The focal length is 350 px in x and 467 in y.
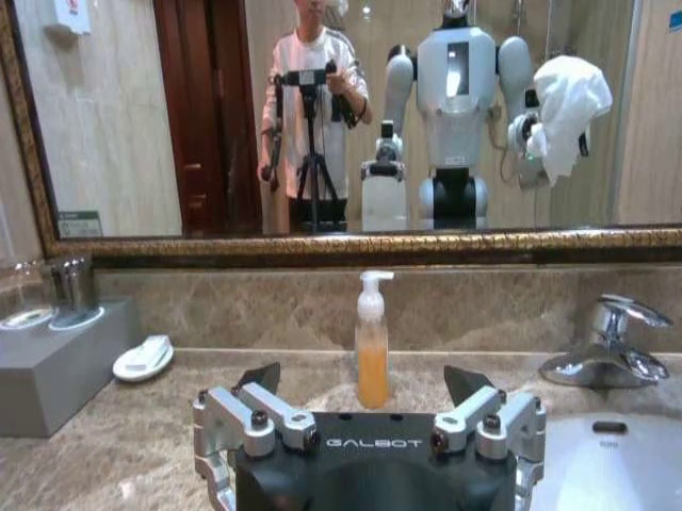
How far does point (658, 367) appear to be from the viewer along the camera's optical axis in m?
0.435

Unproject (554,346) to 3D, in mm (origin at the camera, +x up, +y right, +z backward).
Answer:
(-116, 367, -611)

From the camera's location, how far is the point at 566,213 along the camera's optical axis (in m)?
2.498

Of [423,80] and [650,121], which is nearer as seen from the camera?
[423,80]

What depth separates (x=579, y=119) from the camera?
0.691 m

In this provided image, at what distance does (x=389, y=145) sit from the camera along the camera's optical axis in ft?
3.591

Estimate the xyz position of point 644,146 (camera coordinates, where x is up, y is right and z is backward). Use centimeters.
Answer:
(46.2, 161.4, -187.6)

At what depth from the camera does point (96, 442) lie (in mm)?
494

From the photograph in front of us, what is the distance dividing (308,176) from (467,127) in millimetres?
739

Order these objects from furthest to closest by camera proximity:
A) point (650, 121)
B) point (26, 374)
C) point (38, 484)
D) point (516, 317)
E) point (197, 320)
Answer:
point (650, 121), point (197, 320), point (516, 317), point (26, 374), point (38, 484)

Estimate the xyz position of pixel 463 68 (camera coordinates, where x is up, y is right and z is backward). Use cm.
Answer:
(49.8, 40.1, -119.7)

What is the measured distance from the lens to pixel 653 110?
181.3cm

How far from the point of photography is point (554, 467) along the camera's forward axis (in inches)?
19.58

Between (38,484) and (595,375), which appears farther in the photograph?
(595,375)

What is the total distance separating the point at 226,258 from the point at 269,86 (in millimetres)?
1206

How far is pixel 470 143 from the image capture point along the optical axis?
1232 mm

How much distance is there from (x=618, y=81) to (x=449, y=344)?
7.258 feet

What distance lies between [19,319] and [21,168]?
0.709 ft

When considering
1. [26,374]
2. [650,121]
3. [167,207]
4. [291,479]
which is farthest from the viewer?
[650,121]

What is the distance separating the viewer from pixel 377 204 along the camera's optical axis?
40.80 inches

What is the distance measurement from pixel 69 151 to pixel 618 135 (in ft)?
8.620

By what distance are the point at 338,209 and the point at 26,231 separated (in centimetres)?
115.8

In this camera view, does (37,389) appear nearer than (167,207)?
Yes
